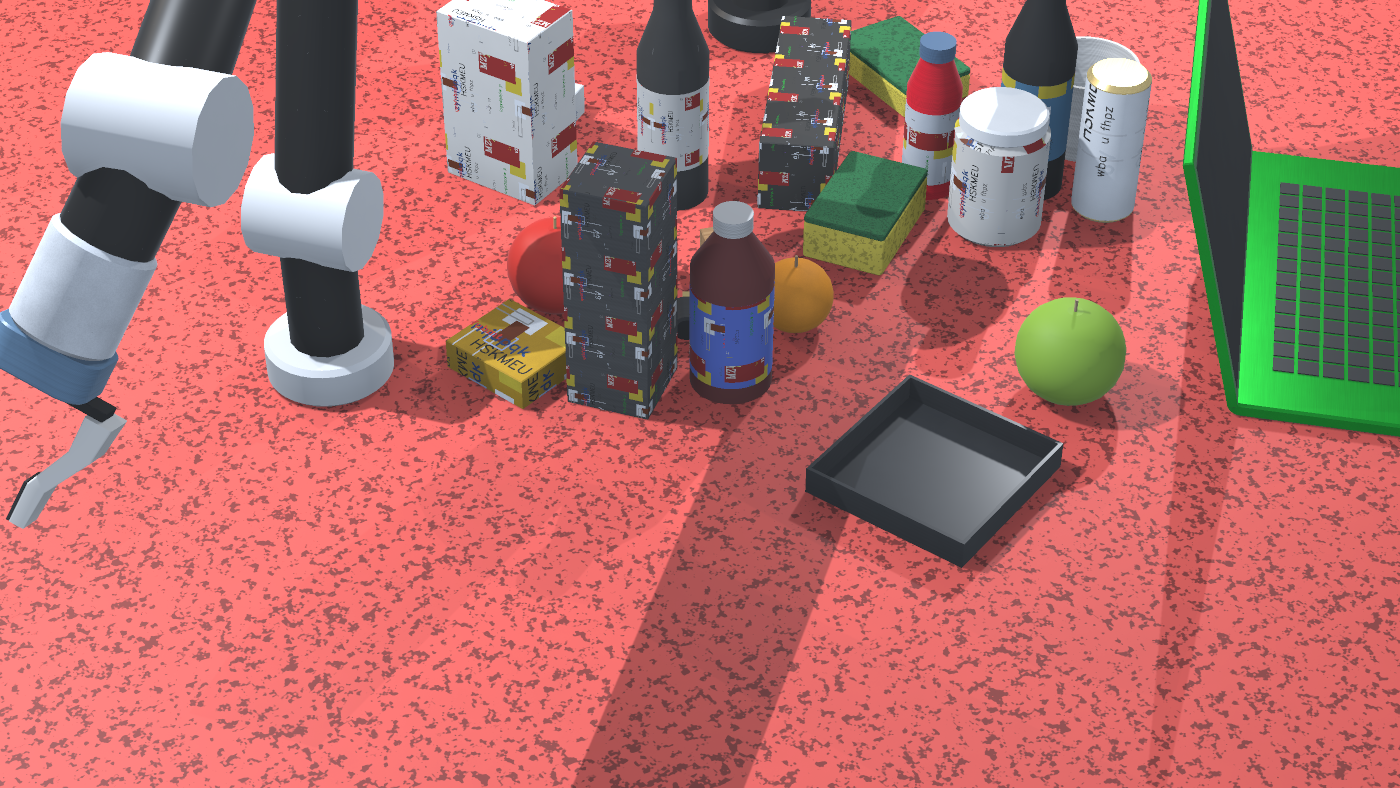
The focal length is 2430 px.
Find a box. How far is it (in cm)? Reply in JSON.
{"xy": [509, 94], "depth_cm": 200.7}
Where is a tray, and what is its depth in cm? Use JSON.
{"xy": [934, 469], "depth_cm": 179.6}
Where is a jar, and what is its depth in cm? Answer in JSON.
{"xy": [999, 167], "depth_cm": 196.4}
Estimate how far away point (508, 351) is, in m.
1.86
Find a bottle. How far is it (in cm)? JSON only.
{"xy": [933, 111], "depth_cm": 201.8}
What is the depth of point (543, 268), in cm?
189.8
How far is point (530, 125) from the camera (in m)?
2.01
